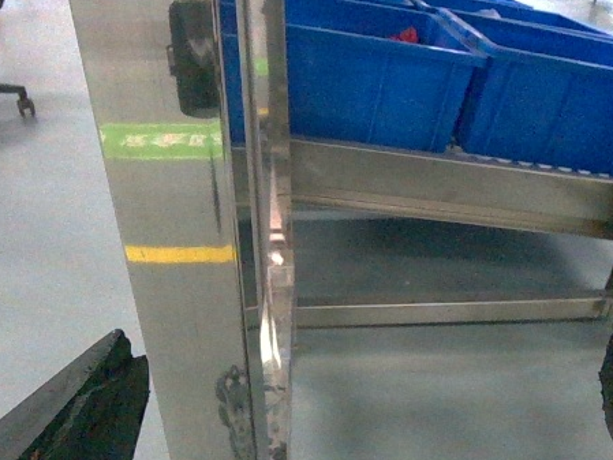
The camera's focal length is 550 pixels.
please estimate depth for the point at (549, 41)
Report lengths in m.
About 1.108m.

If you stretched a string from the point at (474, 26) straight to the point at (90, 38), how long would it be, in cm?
About 108.1cm.

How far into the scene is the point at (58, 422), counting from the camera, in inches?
About 3.0in.

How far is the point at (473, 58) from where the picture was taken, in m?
About 0.784m.

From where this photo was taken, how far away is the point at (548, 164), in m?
About 0.897m.

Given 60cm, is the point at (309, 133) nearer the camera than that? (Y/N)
N.

